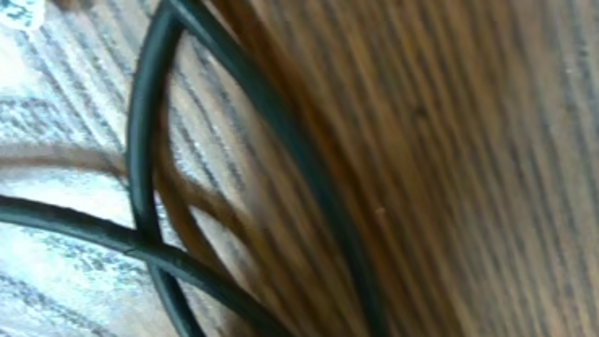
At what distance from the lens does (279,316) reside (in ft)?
0.283

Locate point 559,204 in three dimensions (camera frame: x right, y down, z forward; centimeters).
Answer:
(3.9, 0.5, 7.6)

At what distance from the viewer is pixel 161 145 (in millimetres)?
76

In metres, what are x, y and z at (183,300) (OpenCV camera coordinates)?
(-0.018, 0.021, 0.085)

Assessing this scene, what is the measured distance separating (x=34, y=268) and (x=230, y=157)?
0.121ft

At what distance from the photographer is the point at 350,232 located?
0.257ft

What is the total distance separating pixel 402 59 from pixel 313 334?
4.7 cm

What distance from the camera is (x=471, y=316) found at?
8.4 centimetres

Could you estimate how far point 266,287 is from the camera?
0.277 feet

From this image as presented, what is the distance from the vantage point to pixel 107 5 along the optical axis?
70 millimetres

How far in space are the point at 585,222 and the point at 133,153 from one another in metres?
0.068

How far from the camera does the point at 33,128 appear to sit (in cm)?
7.7

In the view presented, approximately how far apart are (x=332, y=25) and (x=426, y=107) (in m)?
0.017

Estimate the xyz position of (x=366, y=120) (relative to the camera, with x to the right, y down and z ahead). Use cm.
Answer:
(0.9, -0.7, 7.3)

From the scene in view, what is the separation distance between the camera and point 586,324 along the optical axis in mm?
84

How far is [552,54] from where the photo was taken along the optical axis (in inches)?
2.68

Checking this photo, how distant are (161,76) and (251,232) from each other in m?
0.026
